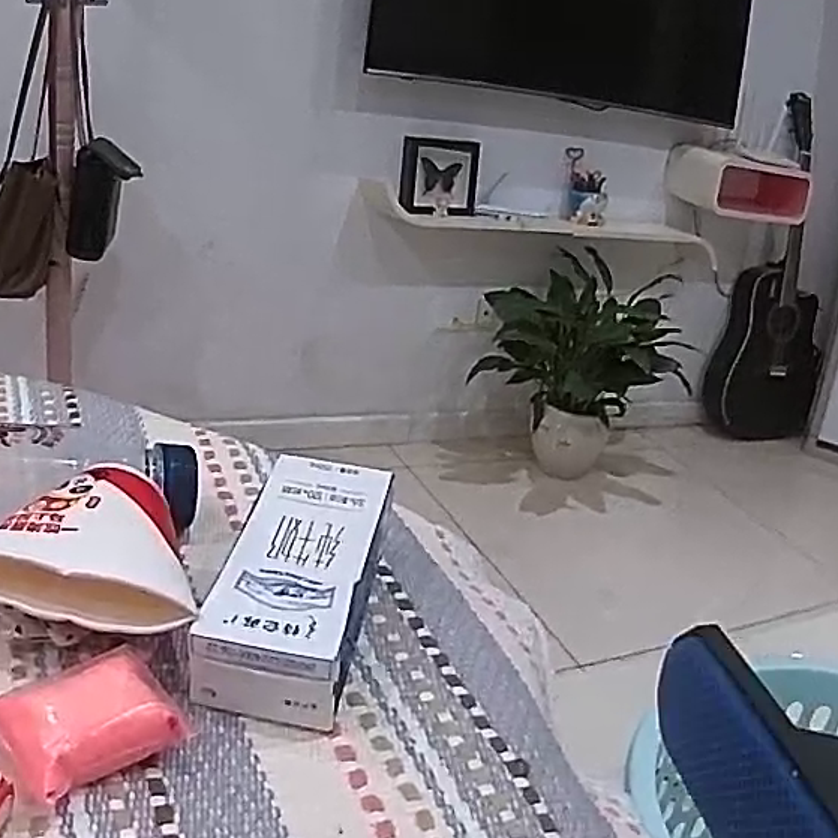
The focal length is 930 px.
Scanning this photo from bottom to top, which do you reach first, the potted plant or the paper cup?
[A] the potted plant
[B] the paper cup
=> B
To tow the paper cup over to the potted plant, which way should the robot drag it, right or left?
[A] right
[B] left
=> A
Which image direction, right or left, takes a centred tool toward the paper cup?
[A] left
[B] right
=> A
